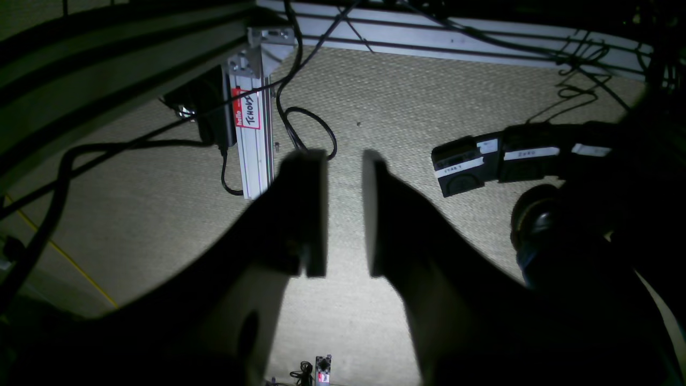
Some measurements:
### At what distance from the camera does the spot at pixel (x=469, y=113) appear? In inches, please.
The spot at pixel (x=469, y=113) sits about 27.9 in away.

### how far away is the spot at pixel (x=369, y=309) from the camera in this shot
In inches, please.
About 45.1 in from the camera.

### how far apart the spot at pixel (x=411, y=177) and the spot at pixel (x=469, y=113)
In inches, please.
approx 8.4 in

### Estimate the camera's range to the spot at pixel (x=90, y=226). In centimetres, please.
Around 98.9 cm.

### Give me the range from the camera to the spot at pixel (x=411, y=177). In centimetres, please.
It's about 81.1 cm away.

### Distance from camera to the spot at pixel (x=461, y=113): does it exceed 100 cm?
no

